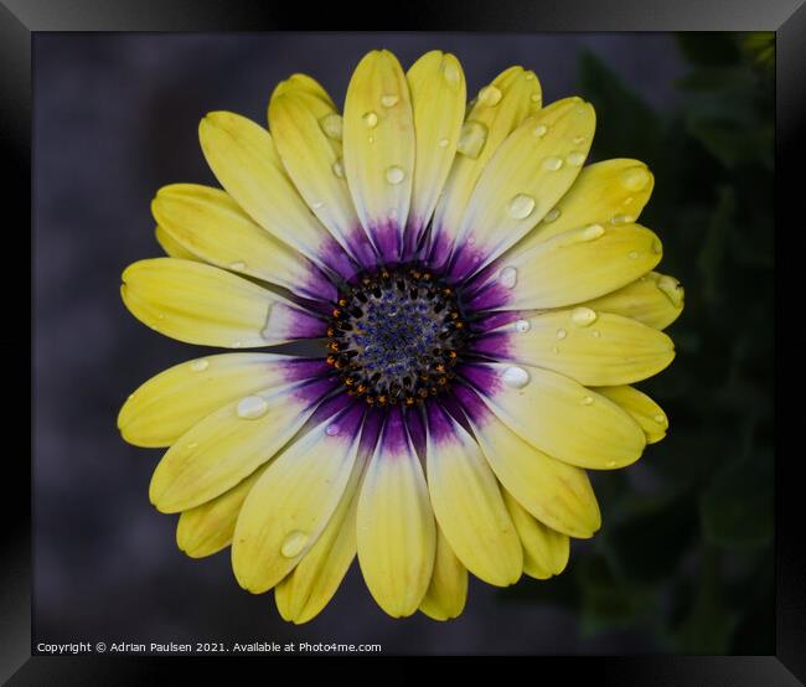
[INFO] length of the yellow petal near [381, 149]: 2.1 centimeters
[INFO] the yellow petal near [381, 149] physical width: 0.7 centimeters
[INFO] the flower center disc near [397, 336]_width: 1.5 centimeters
